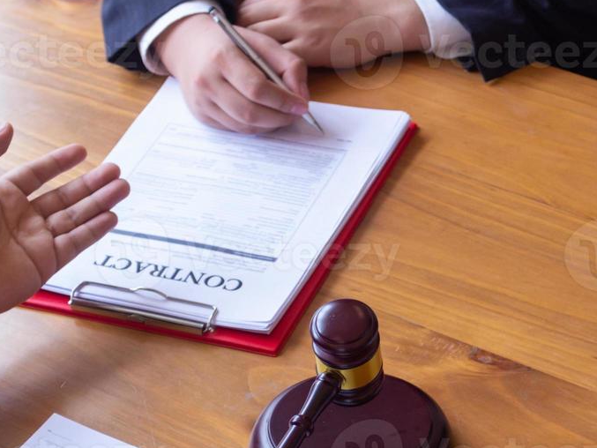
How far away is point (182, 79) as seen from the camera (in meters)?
1.33

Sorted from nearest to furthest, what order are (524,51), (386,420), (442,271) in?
(386,420) < (442,271) < (524,51)

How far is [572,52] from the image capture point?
1.44m

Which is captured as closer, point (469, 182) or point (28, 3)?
point (469, 182)

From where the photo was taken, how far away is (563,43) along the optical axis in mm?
1416

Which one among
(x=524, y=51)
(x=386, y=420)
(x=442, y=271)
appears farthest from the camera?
(x=524, y=51)

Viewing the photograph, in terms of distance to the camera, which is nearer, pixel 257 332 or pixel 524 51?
pixel 257 332

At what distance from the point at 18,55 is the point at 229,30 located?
25cm

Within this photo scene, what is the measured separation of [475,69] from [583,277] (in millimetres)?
349

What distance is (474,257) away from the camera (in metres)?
1.11

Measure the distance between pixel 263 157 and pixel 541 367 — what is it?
389 mm

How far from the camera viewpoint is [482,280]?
1084 mm

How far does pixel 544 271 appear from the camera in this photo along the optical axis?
1086 millimetres

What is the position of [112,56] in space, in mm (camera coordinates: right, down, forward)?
(-202, -182, 1393)

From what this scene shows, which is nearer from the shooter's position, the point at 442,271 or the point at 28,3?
the point at 442,271

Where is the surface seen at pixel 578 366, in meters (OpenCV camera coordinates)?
(0.23, 0.12, 0.99)

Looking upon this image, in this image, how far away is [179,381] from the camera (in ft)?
3.38

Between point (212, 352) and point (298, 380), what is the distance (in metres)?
0.09

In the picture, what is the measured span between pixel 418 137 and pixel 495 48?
160 millimetres

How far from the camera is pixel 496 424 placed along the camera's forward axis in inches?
37.6

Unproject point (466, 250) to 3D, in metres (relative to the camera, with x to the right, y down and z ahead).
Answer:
(0.15, 0.02, 1.12)

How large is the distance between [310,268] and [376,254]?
0.22 ft

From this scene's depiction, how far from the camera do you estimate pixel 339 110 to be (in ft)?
4.26
